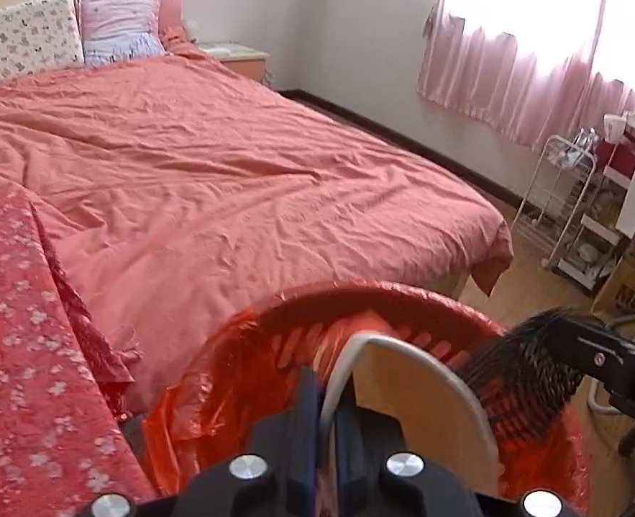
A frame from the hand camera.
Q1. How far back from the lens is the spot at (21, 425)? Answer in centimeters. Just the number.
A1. 19.1

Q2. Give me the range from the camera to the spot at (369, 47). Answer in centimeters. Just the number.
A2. 258.9

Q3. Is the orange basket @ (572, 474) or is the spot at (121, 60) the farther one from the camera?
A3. spot at (121, 60)

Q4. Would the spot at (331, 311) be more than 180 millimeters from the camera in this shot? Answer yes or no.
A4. yes

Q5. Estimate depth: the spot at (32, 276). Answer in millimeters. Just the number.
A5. 285

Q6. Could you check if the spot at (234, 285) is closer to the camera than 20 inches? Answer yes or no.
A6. no

